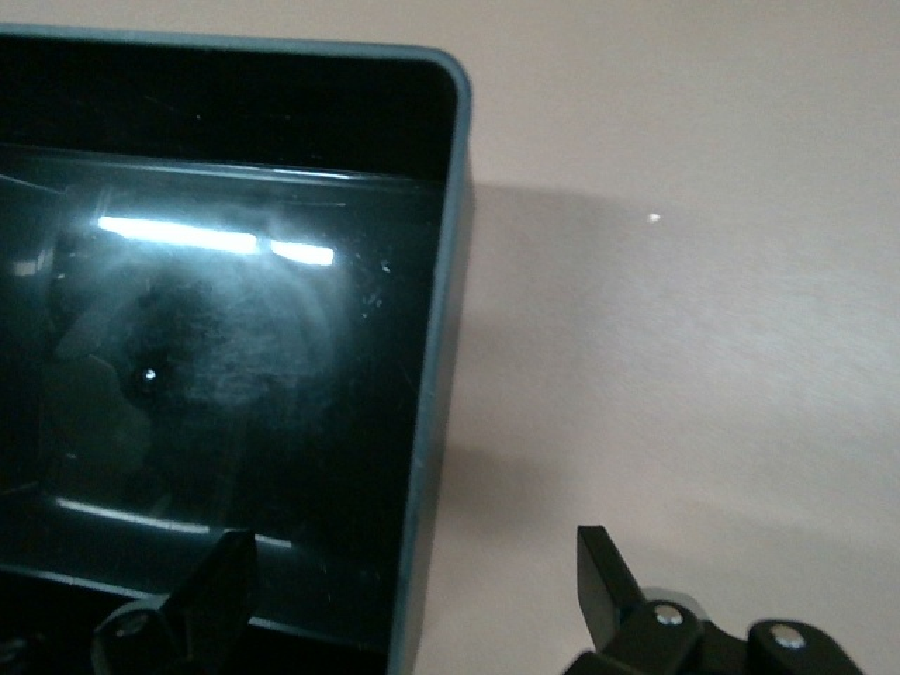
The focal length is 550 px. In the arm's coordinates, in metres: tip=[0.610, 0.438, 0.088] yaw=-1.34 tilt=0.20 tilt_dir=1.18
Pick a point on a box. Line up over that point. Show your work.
Box: at (235, 218)
Where the gripper would land: (417, 537)
Gap right in the picture ≈ -0.107 m
Gap up in the picture ≈ 0.121 m
Picture right, in the arm's axes = (cos(yaw), sin(yaw)) = (cos(-1.34), sin(-1.34)) = (0.229, -0.973)
Picture up, in the arm's axes = (-sin(yaw), cos(yaw)) = (0.973, 0.229)
Move = gap right × picture right + gap up × picture up = -0.107 × (0.229, -0.973) + 0.121 × (0.973, 0.229) = (0.093, 0.132) m
Goal = tip + move = (0.610, 0.438) + (0.093, 0.132) = (0.703, 0.570) m
Length of the move = √(0.093² + 0.132²) = 0.161 m
Lined up to begin with (within 0.02 m)? 0.161 ≥ 0.02, so no
